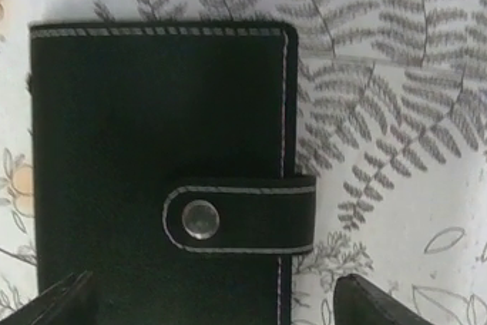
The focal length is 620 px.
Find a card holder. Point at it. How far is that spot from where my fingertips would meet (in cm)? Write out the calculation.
Where the fingertips would meet: at (214, 287), depth ≈ 14.9 cm
Card holder: at (175, 200), depth ≈ 16.2 cm
Forward = object depth − fingertip depth = 16.2 − 14.9 = 1.3 cm
Right of the fingertips ≈ -1.0 cm
Down from the fingertips ≈ -2.1 cm
Total distance = √(forward² + right² + down²) = √(1.3² + (-1.0)² + (-2.1)²) = 2.7 cm
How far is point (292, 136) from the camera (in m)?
0.163
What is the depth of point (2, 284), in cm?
20.0
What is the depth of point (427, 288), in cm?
18.4
